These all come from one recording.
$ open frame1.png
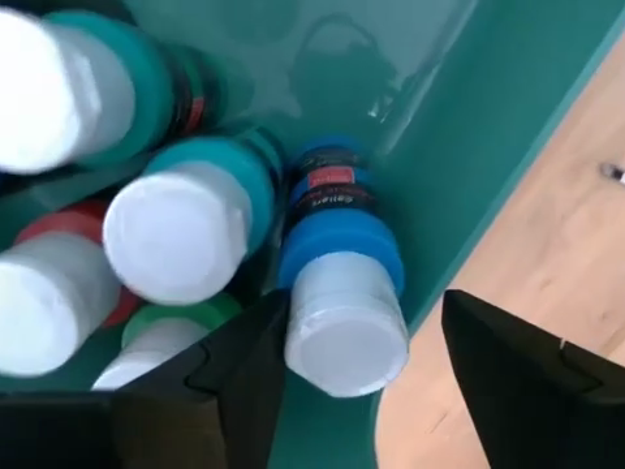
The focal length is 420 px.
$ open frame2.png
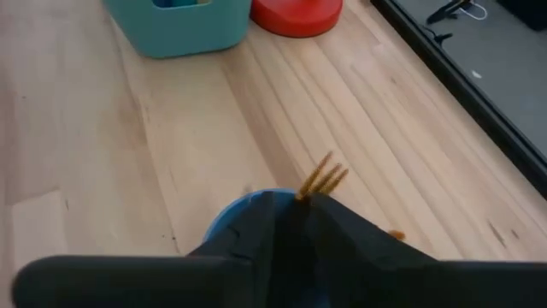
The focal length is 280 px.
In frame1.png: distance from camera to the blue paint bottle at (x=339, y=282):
8.7 centimeters
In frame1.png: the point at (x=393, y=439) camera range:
22.3 centimeters
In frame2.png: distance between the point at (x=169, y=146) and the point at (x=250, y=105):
10.6 centimeters
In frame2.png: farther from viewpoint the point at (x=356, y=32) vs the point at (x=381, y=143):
the point at (x=356, y=32)
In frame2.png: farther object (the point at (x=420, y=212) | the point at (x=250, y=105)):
the point at (x=250, y=105)
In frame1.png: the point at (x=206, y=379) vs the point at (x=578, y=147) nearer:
the point at (x=206, y=379)
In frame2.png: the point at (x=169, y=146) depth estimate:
30.4 centimeters
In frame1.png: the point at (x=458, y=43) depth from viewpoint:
15.9 centimeters
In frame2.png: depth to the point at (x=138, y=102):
32.6 centimeters
